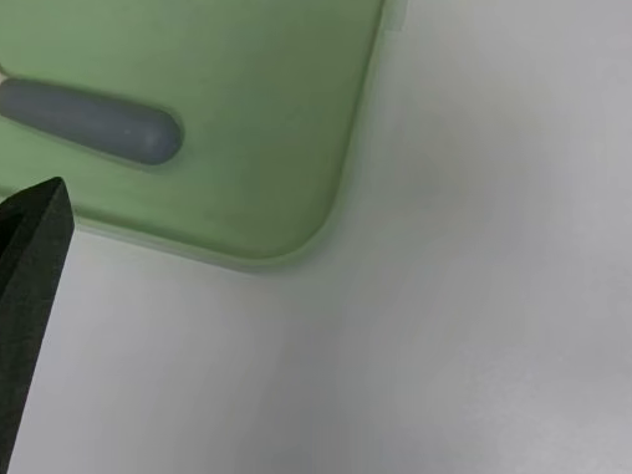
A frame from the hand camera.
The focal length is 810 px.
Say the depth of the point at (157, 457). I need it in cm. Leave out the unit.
33.3
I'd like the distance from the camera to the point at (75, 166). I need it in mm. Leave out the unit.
354
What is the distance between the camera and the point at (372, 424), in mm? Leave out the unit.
319
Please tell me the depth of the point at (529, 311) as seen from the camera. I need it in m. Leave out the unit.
0.314
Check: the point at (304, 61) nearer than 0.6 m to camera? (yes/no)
yes
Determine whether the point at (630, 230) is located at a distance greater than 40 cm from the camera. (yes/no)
no
